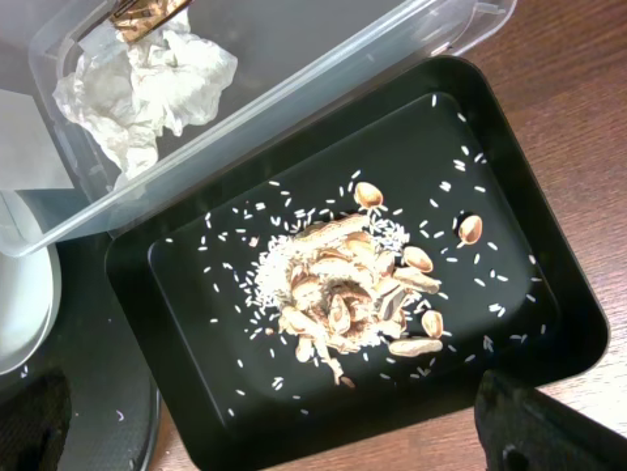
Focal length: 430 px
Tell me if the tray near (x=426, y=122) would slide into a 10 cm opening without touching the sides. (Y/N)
N
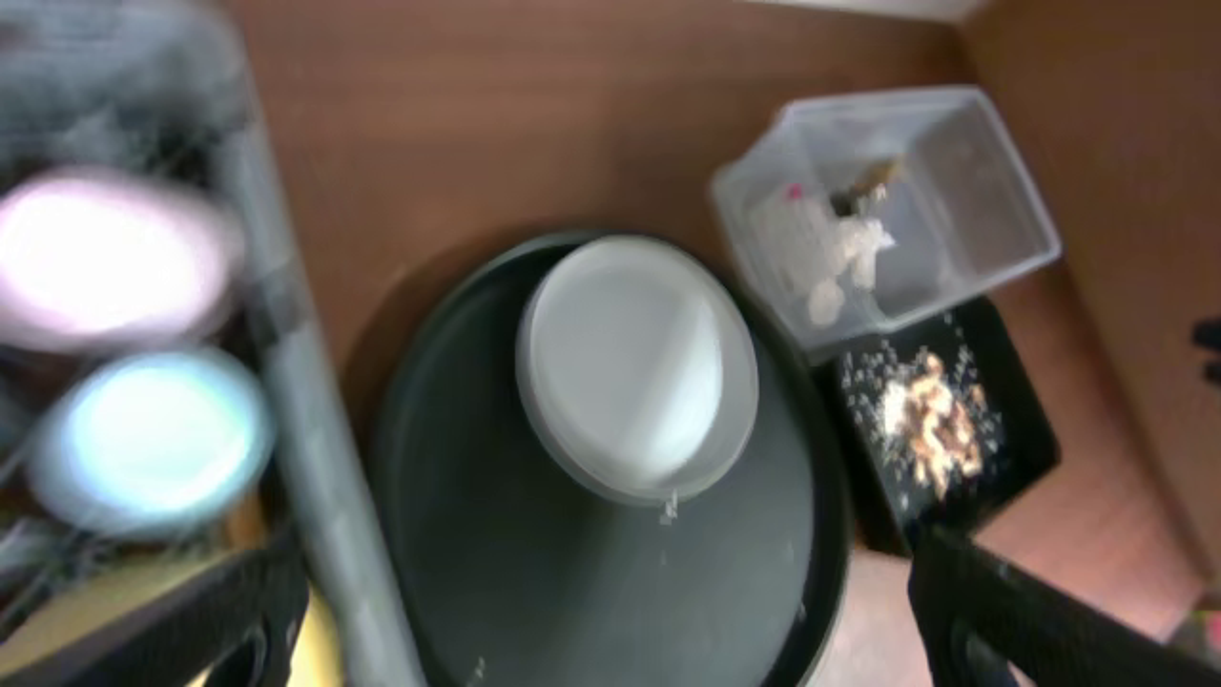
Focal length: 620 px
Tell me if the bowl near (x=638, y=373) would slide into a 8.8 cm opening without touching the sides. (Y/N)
N
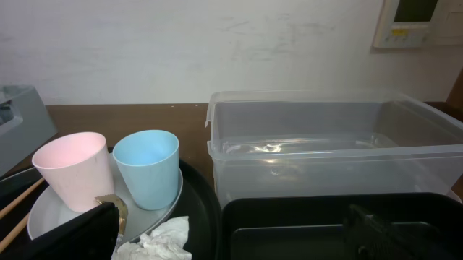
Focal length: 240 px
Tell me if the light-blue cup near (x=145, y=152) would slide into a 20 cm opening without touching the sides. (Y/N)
Y
